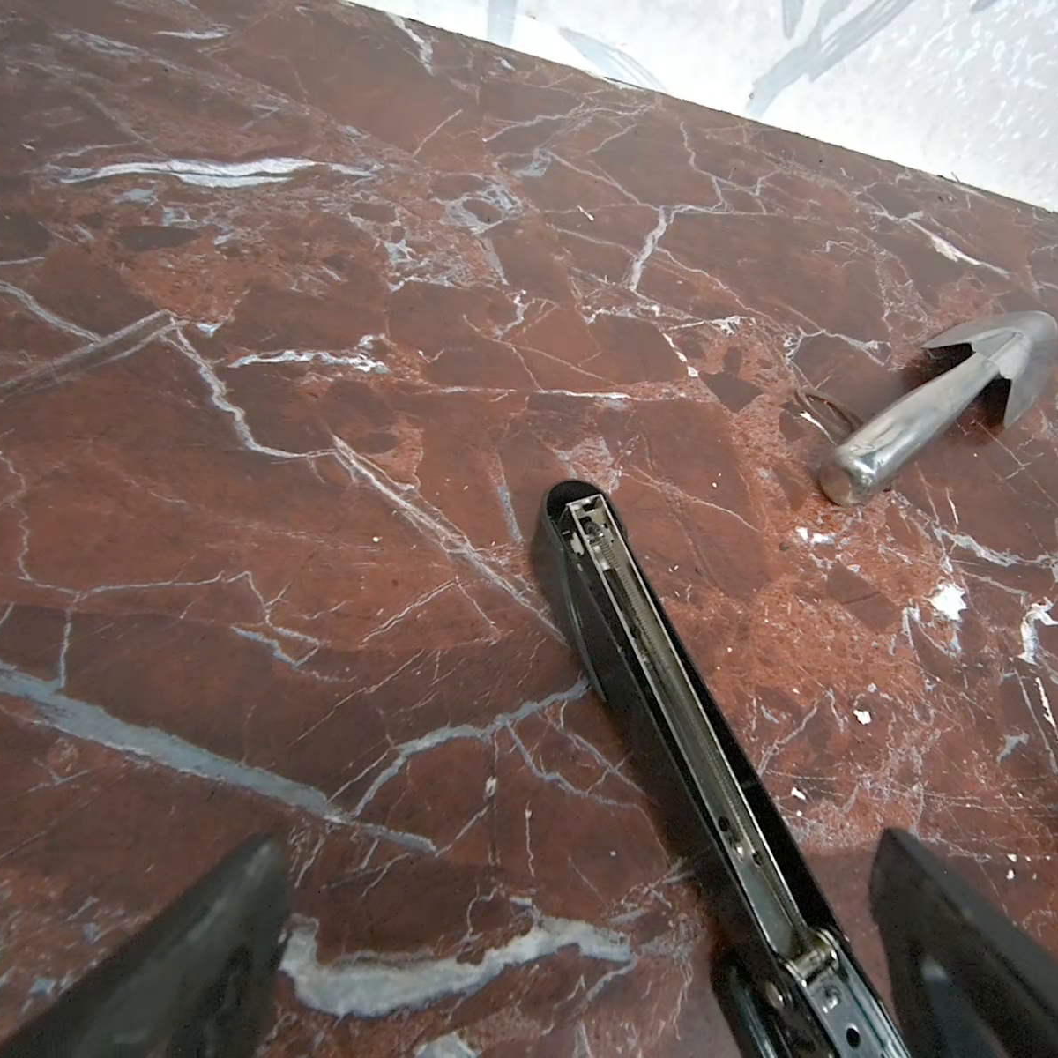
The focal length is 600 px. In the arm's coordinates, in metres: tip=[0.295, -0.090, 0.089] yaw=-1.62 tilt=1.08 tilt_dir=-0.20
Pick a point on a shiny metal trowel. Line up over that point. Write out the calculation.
Shiny metal trowel: pixel (1013, 339)
Going straight down, the gripper lands at: (491, 905)
Error right in the picture ≈ 0.270 m
Error up in the picture ≈ 0.255 m
Picture right, in the arm's axes = (cos(yaw), sin(yaw)) = (cos(-1.62), sin(-1.62)) = (-0.049, -0.999)
Picture up, in the arm's axes = (-sin(yaw), cos(yaw)) = (0.999, -0.049)
Move = error right × picture right + error up × picture up = 0.270 × (-0.049, -0.999) + 0.255 × (0.999, -0.049) = (0.242, -0.282) m
New position = tip + move = (0.295, -0.090) + (0.242, -0.282) = (0.537, -0.372) m
Length of the move = √(0.242² + (-0.282)²) = 0.372 m
Lined up to begin with (within 0.02 m)? 0.372 ≥ 0.02, so no
